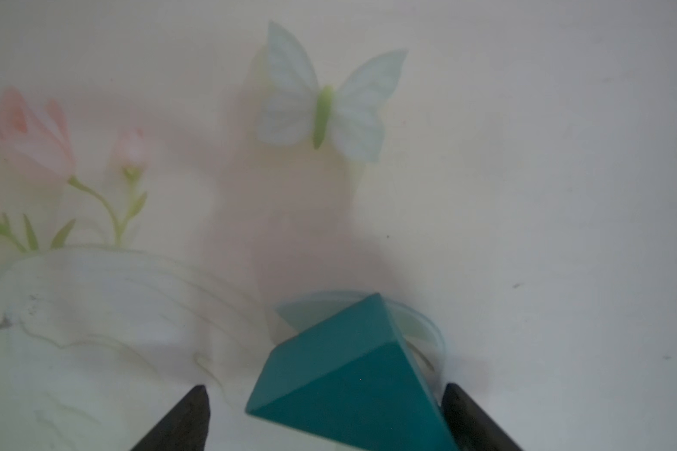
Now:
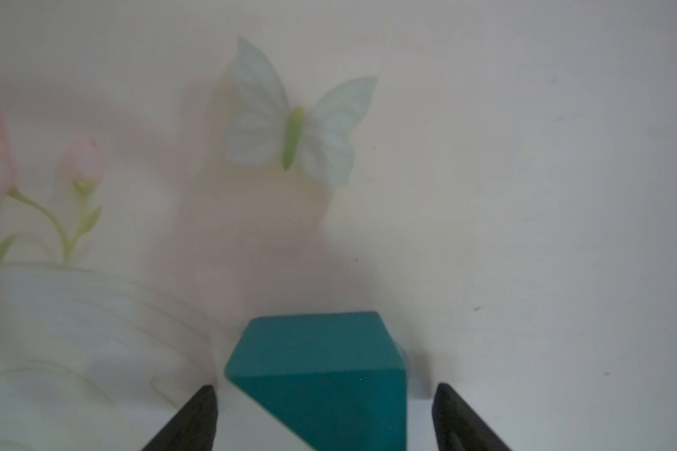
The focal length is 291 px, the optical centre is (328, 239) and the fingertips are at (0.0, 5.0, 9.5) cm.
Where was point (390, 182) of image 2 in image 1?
[420, 156]
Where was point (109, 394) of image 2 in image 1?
[157, 368]
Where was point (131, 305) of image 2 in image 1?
[176, 284]
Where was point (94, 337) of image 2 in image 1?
[144, 314]
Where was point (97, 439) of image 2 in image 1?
[147, 410]
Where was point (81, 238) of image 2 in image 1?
[130, 221]
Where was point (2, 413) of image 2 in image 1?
[67, 382]
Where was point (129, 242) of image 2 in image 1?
[172, 224]
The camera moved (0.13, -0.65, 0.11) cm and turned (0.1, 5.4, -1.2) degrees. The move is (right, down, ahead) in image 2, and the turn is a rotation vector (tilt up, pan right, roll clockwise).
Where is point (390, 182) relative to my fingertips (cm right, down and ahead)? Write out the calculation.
In image 1: (420, 156)
Lens distortion: small, but non-square pixels can throw off triangulation
Estimated depth ≈ 9.0 cm
Right of the camera ≈ 1.9 cm
Down from the camera ≈ -1.6 cm
From the fingertips = (right, down, depth) - fingertips = (1.9, -1.6, 9.0) - (0.0, 5.0, 9.5) = (1.9, -6.6, -0.5) cm
Between the fingers? no
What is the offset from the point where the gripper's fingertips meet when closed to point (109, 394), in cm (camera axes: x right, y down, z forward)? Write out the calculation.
In image 1: (157, 368)
Lens distortion: small
With the camera's turn undone = (157, 368) rotated by (-0.1, -5.4, 1.2) degrees = (115, 373)
Disparity in y = 373 - 394 = -21 px
Pixels from centre = 373 - 239 = 134 px
Depth = (focal length * move down - pixels from centre * move ahead) / disparity = (291 * (-0.65) - 134 * 0.11) / (-21) = (-189.15 - 14.74) / (-21) = -203.89 / (-21) = 9.7 cm
Right of the camera ≈ -7.3 cm
Down from the camera ≈ 4.9 cm
From the fingertips = (right, down, depth) - fingertips = (-7.3, 4.9, 9.7) - (0.0, 5.0, 9.5) = (-7.3, -0.1, 0.2) cm
Between the fingers? no
